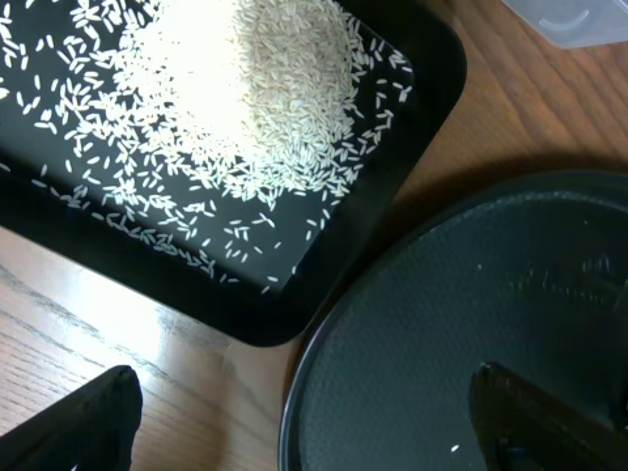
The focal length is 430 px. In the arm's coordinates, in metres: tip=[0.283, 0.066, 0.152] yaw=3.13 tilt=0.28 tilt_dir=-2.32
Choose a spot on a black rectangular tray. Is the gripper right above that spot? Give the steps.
Black rectangular tray: pixel (264, 319)
Where the gripper would land: (252, 226)
Error right in the picture ≈ 0.005 m
Error up in the picture ≈ -0.052 m
Picture right, in the arm's axes = (cos(yaw), sin(yaw)) = (cos(3.13), sin(3.13)) = (-1.000, 0.012)
Picture up, in the arm's axes = (-sin(yaw), cos(yaw)) = (-0.012, -1.000)
Move = error right × picture right + error up × picture up = 0.005 × (-1.000, 0.012) + (-0.052) × (-0.012, -1.000) = (-0.004, 0.052) m
Target = tip + move = (0.283, 0.066) + (-0.004, 0.052) = (0.279, 0.118) m
Distance to move = √((-0.004)² + 0.052²) = 0.052 m
Lined up (within 0.02 m)? 0.052 ≥ 0.02, so no
